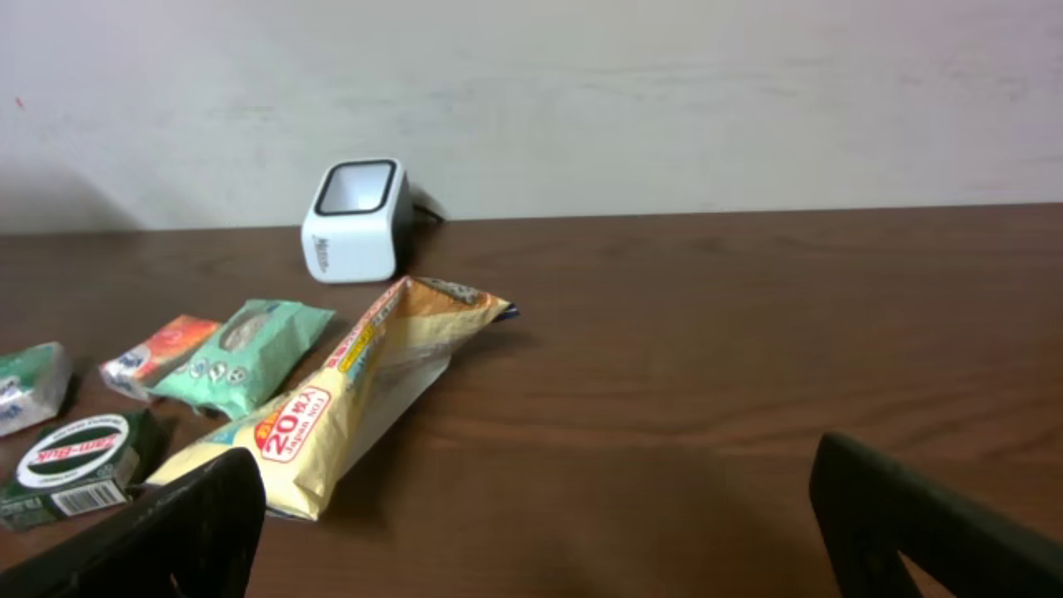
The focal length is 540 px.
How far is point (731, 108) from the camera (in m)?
0.54
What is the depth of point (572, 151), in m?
0.58
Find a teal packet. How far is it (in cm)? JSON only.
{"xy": [235, 371], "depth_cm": 36.1}
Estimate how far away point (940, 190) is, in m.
0.56
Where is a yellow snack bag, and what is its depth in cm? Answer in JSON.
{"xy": [316, 429], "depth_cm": 24.9}
